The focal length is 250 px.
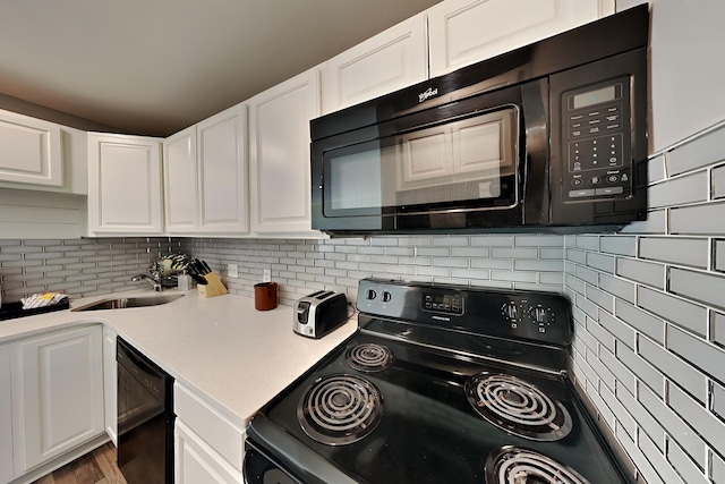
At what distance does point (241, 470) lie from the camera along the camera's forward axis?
2.31ft

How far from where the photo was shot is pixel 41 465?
141 cm

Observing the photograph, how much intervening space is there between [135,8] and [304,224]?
1150 mm

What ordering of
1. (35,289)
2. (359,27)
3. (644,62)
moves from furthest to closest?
(35,289)
(359,27)
(644,62)

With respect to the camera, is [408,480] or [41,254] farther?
[41,254]

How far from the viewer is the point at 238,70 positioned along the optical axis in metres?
1.44

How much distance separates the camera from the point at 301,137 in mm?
1136

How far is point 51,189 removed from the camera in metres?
1.61

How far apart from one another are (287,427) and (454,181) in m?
0.79

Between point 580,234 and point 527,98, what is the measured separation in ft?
1.50

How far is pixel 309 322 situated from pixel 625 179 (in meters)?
1.13

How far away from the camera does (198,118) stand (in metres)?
2.04

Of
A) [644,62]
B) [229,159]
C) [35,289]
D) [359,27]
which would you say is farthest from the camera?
[35,289]

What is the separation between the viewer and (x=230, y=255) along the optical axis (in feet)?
6.66

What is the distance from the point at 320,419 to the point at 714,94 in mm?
951

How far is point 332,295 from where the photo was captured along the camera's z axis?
1249 mm

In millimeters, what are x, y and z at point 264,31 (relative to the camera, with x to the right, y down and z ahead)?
(-467, -1004, 1168)

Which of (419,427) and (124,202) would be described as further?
(124,202)

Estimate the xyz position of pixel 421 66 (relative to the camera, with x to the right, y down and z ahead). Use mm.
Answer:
(197, -583, 814)

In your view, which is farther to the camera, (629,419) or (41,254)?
(41,254)

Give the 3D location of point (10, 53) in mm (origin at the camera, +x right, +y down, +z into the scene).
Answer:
(-1837, -982, 1280)

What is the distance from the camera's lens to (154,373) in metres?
1.01

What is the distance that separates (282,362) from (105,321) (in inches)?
51.8
